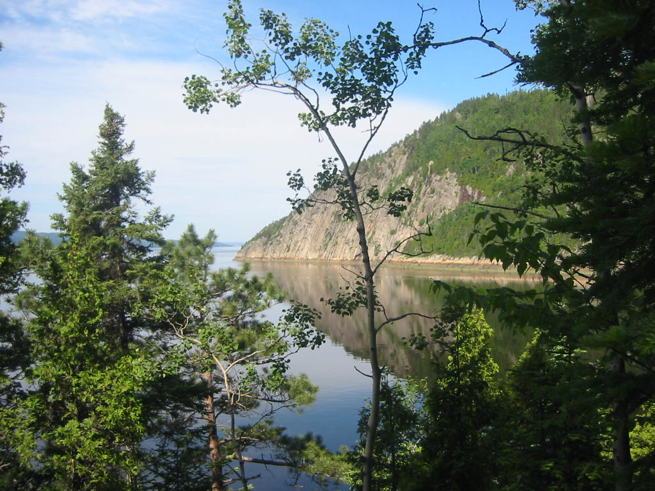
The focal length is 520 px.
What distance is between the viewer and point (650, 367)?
2.24 meters

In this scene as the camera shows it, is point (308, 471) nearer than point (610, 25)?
No

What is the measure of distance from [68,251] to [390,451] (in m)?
6.99

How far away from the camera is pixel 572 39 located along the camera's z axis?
316 cm

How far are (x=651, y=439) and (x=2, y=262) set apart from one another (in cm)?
1531

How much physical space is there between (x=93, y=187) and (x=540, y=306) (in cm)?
1488

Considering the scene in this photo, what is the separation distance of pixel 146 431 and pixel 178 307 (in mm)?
2393

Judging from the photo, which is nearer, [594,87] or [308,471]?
[594,87]

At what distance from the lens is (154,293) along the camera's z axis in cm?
1111

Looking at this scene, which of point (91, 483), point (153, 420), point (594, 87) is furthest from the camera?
point (153, 420)

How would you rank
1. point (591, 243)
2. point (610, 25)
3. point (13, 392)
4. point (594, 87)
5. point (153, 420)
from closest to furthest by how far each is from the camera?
point (610, 25) < point (591, 243) < point (594, 87) < point (13, 392) < point (153, 420)

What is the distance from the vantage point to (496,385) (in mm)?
14117

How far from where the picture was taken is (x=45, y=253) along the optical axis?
12.3 m

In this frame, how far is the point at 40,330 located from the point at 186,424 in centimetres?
570

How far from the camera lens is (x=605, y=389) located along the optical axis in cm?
245

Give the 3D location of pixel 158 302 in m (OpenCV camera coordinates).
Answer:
(-3.60, 1.20, 10.98)

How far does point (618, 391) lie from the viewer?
2.32m

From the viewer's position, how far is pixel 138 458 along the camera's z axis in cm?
882

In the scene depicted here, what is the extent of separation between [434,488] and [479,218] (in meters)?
6.67

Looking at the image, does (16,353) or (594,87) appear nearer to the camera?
(594,87)

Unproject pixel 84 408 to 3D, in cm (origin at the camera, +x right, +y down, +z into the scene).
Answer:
(-420, 281, 891)

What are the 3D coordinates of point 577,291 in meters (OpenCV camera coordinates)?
(1.42, 0.26, 2.95)

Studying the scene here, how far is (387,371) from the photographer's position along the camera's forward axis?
373 inches
